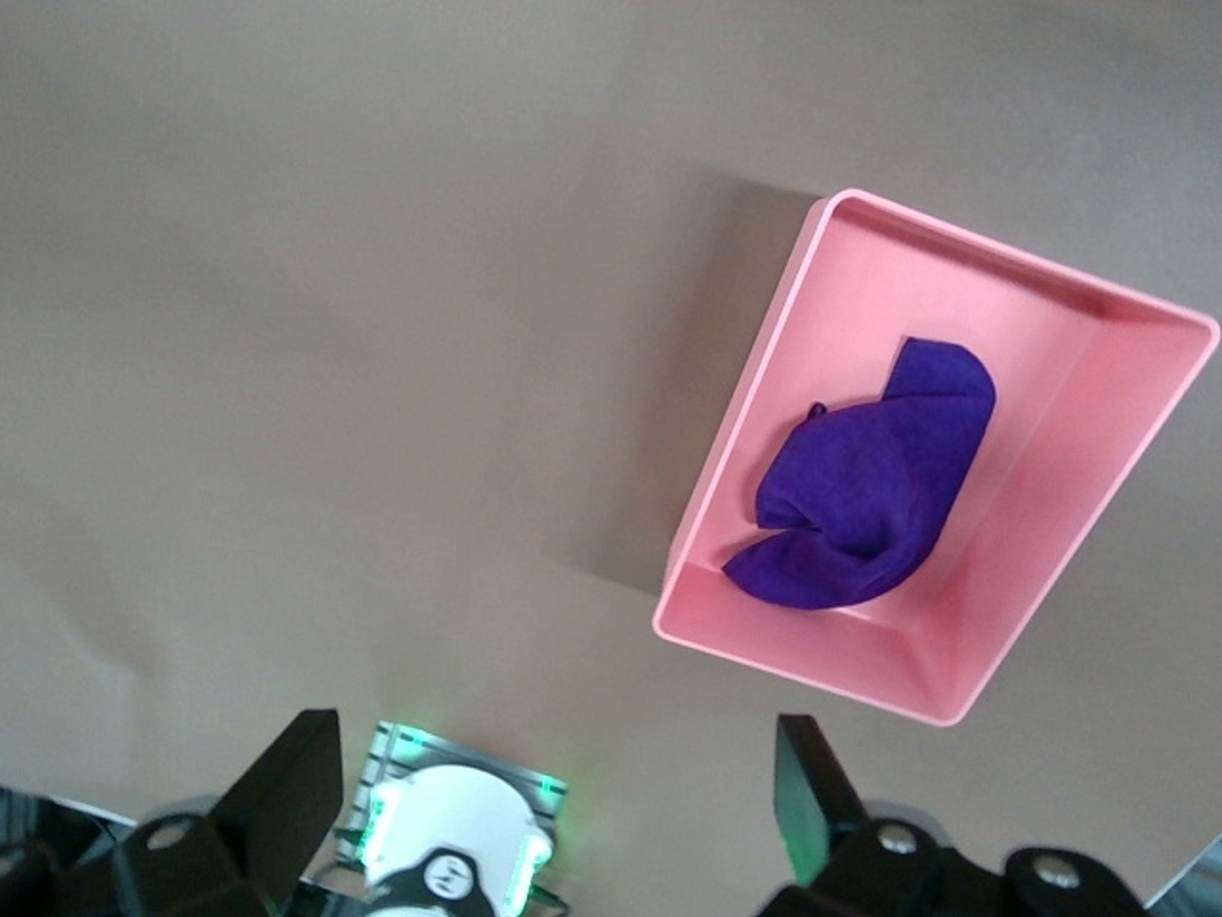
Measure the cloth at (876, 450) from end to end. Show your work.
True span ≈ 22.8 cm
Opposite edges: (805, 608), (926, 340)
Span in pixels = √((926 − 805)² + (608 − 340)²) = 294 px
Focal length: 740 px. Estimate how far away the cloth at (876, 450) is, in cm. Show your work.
Depth = focal length × true span ÷ span in pixels = 740 × 22.8 ÷ 294 = 57.4 cm
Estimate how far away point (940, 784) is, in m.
0.695
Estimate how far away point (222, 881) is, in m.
0.096
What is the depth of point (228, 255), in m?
0.552
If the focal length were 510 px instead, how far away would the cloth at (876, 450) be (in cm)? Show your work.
Depth = focal length × true span ÷ span in pixels = 510 × 22.8 ÷ 294 = 39.6 cm
